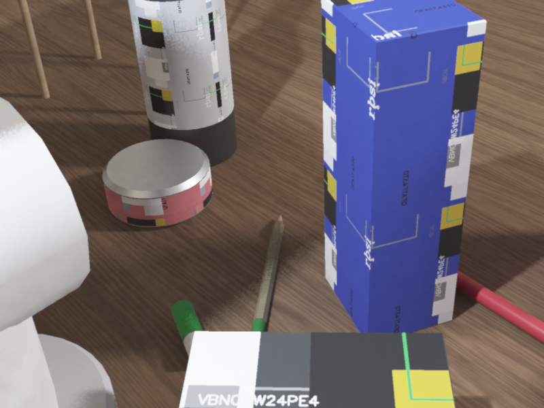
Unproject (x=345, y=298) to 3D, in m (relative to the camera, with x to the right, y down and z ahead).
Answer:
(0.048, 0.062, 0.496)

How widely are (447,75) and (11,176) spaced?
0.21m

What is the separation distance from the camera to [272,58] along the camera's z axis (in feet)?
2.74

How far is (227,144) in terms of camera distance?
659 millimetres

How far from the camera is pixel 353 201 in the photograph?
0.44 m

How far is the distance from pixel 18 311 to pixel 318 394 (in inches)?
5.48

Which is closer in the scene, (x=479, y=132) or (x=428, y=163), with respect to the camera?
(x=428, y=163)

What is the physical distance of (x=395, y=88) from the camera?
0.38 m

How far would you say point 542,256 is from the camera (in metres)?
0.54

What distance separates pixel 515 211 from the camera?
1.909ft

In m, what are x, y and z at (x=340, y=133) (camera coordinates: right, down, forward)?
(0.039, -0.040, 0.434)

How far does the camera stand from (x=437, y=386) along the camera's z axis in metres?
0.35

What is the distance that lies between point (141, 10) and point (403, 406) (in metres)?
0.38

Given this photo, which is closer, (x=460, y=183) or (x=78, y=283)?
(x=78, y=283)

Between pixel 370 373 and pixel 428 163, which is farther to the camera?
pixel 428 163

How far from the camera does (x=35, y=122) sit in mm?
742

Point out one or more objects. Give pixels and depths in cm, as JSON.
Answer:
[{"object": "pencil", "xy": [268, 277], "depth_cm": 52.0}, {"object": "can", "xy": [158, 183], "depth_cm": 57.6}, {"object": "box", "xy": [397, 155], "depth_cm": 40.0}]

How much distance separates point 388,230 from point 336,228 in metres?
0.06
